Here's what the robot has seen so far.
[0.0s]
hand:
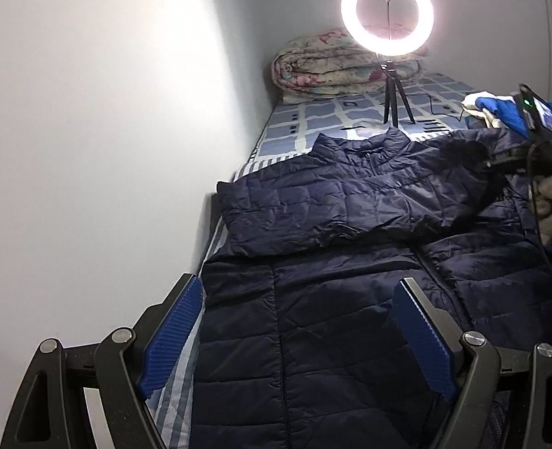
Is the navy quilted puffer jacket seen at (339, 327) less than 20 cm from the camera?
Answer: No
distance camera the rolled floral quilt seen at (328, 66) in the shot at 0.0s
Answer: 105.3 cm
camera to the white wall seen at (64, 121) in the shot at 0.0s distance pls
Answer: 21.6 cm
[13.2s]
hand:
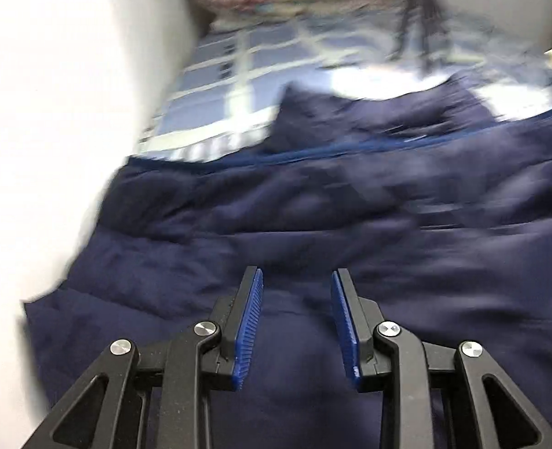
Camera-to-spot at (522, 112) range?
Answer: 25.4 cm
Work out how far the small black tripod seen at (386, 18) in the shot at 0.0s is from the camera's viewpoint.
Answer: 54.6 cm
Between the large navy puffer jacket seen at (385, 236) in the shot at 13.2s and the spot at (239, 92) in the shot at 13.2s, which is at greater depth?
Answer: The spot at (239, 92) in the shot at 13.2s
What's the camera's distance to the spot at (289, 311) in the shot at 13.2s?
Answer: 14.8 cm
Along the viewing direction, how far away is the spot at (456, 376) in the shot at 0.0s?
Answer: 6.0 cm
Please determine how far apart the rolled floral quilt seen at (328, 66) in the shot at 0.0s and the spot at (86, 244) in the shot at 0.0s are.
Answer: 115.0 cm
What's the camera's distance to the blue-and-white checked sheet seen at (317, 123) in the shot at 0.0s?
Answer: 90.9 cm
